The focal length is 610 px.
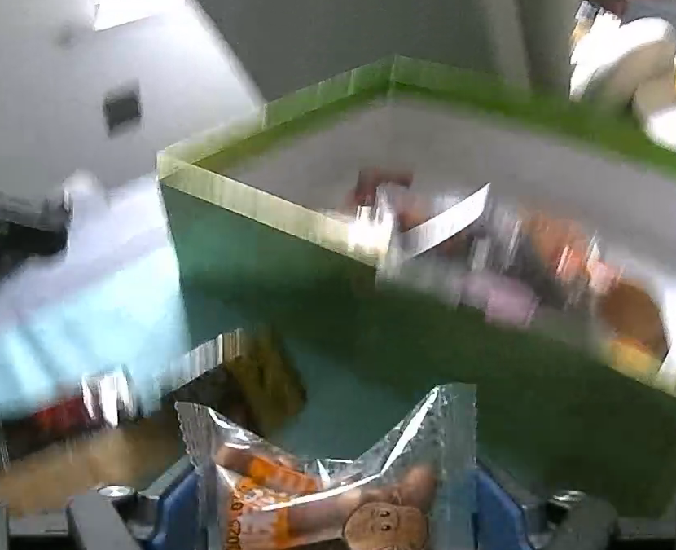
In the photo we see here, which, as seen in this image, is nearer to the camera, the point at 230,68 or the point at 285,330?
the point at 285,330

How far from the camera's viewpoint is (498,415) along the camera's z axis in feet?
0.719

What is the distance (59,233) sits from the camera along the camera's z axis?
0.273m

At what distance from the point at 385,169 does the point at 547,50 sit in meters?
0.418

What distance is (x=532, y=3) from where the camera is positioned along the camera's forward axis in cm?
65.8

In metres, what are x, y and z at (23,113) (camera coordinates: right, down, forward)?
(-0.627, -0.333, 1.071)

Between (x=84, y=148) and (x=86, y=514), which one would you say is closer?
(x=86, y=514)

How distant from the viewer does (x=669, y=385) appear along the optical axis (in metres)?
0.161

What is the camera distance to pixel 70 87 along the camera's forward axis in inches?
44.24

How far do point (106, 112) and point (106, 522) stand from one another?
1276mm

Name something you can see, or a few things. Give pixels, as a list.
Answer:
- clear-wrapped brown cookie packet [335,512]

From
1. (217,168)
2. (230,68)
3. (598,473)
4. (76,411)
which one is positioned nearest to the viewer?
(598,473)

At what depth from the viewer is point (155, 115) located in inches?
51.21

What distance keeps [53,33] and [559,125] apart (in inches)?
41.71

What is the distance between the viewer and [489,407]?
221 mm

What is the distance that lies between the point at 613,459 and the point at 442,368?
0.074m

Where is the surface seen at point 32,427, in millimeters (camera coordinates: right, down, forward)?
(-125, 60, 219)

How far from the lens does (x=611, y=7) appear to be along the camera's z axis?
2238 millimetres
